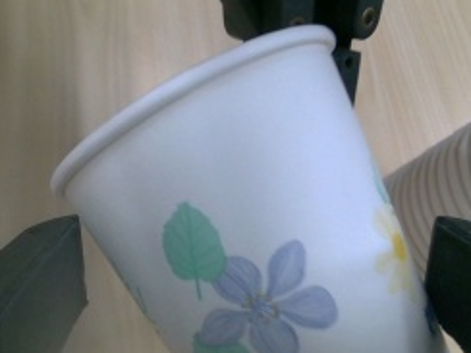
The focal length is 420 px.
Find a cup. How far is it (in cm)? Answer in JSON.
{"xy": [222, 186], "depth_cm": 7.0}
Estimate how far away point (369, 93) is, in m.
0.285
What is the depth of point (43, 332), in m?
0.075
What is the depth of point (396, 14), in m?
0.327
